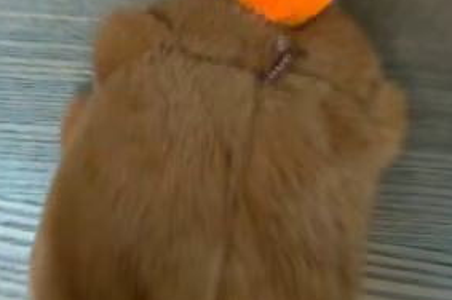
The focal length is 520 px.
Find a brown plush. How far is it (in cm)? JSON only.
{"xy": [233, 131], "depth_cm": 9.6}
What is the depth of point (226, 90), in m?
0.099
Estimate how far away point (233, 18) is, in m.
0.107
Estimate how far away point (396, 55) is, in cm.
15.3
